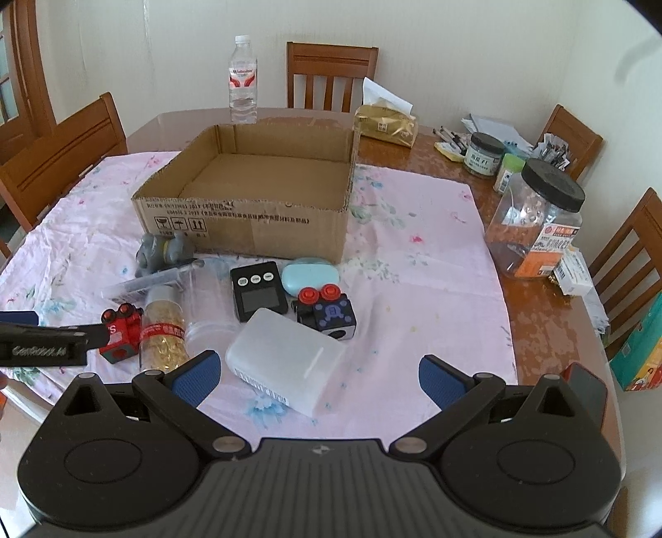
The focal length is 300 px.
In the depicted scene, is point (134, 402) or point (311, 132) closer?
point (134, 402)

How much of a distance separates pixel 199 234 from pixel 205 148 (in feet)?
0.683

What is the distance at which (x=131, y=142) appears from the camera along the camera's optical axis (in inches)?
23.13

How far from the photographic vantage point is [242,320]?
0.290 metres

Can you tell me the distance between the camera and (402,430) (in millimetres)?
231

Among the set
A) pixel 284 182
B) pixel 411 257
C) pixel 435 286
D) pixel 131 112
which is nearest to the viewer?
pixel 435 286

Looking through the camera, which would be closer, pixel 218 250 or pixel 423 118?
pixel 218 250

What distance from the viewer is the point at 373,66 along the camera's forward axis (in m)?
1.036

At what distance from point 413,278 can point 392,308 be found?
53 mm

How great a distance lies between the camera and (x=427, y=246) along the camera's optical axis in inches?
14.93

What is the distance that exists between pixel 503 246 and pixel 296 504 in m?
0.406

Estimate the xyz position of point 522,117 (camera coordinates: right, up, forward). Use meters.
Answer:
(0.990, 0.818, 1.100)

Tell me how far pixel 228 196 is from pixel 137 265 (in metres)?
0.158

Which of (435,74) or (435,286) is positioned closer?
(435,286)

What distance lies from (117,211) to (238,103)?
34.2cm

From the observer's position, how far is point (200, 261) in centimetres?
30.5

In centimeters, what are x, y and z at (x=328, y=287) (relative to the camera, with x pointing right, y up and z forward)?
(0.8, -0.3, 29.1)

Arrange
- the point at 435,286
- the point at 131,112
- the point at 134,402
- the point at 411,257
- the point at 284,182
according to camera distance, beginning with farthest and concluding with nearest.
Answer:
the point at 131,112, the point at 284,182, the point at 411,257, the point at 435,286, the point at 134,402

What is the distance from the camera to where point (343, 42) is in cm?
100.6

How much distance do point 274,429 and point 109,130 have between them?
0.798 m

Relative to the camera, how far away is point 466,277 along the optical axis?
346mm

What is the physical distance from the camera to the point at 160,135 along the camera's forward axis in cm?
60.1

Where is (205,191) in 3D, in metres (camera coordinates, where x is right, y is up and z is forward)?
(-0.167, 0.134, 0.411)
